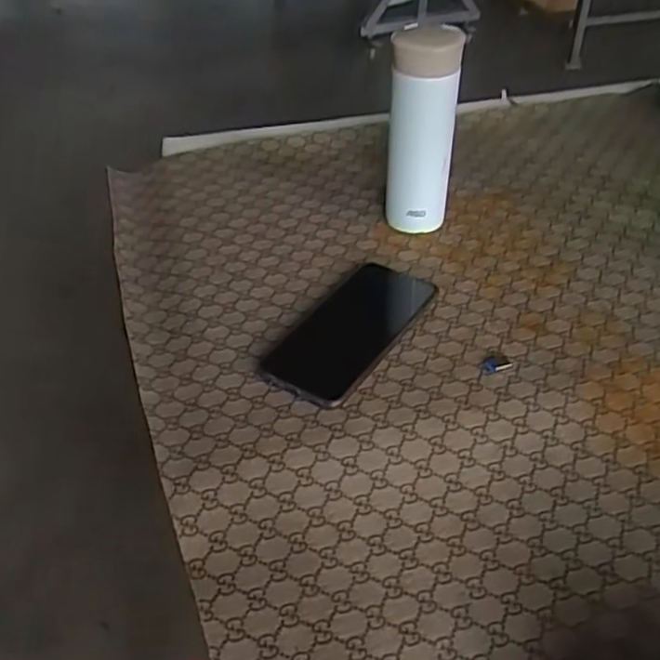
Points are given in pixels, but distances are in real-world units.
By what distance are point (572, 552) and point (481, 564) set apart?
5.5cm

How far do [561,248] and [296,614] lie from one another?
0.397 m

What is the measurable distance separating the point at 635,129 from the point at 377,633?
2.040 ft

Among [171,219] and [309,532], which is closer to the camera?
[309,532]

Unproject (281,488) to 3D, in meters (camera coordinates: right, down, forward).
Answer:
(-0.031, 0.100, 0.431)

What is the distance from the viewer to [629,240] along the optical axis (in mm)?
616

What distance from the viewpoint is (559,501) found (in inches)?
17.02

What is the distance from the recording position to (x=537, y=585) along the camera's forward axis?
1.298 feet

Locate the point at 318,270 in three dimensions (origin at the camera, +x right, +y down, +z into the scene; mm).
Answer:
(-10, -50, 583)

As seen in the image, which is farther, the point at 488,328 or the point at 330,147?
the point at 330,147

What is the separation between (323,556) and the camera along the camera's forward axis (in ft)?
1.341

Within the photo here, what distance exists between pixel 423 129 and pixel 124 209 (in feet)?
0.965

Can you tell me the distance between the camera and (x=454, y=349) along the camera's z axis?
51.5 cm

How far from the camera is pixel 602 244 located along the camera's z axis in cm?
61.5

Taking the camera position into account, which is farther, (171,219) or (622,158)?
(622,158)

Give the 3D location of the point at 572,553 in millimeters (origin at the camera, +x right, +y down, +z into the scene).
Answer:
(144, 133, 408)

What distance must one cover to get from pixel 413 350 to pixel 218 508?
18.6 centimetres

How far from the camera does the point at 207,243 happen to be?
23.71 inches

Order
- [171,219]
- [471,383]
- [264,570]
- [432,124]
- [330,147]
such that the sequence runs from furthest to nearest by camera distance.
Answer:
[330,147], [171,219], [432,124], [471,383], [264,570]

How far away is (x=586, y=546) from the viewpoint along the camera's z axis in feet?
1.348

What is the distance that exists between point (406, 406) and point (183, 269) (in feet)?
0.765

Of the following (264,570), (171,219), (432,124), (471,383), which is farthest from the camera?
(171,219)

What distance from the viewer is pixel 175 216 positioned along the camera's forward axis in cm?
63.0
